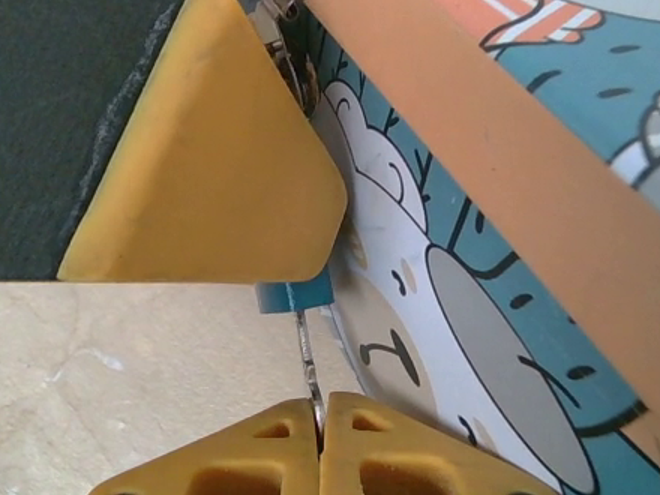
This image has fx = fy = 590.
[request] If you measured straight from pixel (263, 203) to pixel (102, 369) with a ruler, what would you get?
[reply] 139 millimetres.
[request] Between pixel (227, 483) and pixel (213, 389), how far is it?
[reply] 102 millimetres.
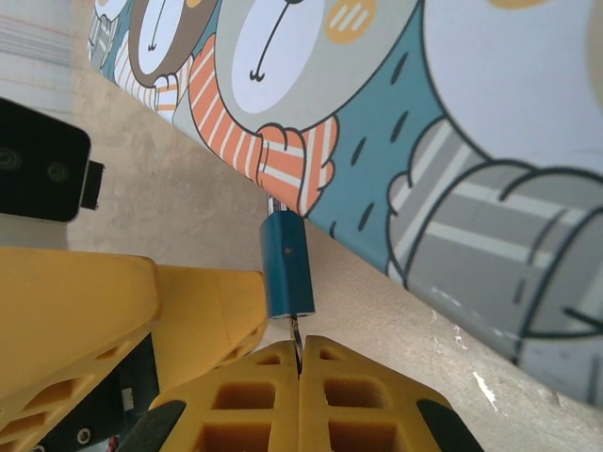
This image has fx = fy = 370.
[request] If you measured straight from pixel (449, 381) to pixel (258, 328) with a ruler, what would you get?
[reply] 67 millimetres.
[request] Between pixel (249, 371) and pixel (23, 241), how far is it?
[reply] 115 millimetres.
